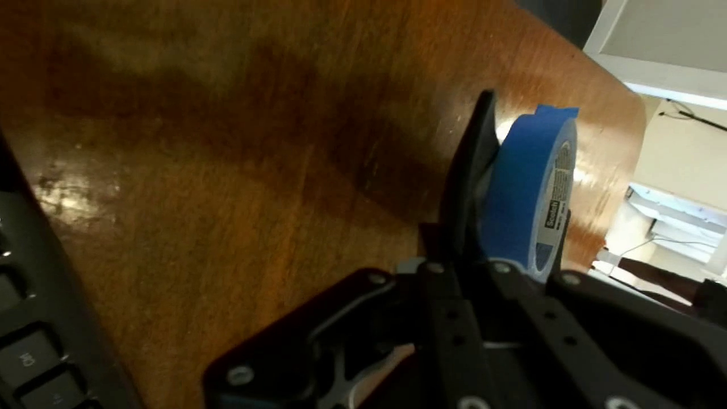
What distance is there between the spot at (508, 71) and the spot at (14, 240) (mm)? Estimated: 297 millimetres.
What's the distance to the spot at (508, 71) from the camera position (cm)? 30.5 centimetres.
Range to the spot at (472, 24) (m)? 0.260 metres or so.
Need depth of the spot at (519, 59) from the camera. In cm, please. Estimated at 30.8 centimetres.
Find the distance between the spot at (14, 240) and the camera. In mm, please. 139 millimetres.
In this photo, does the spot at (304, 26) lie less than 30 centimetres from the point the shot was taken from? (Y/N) Y.
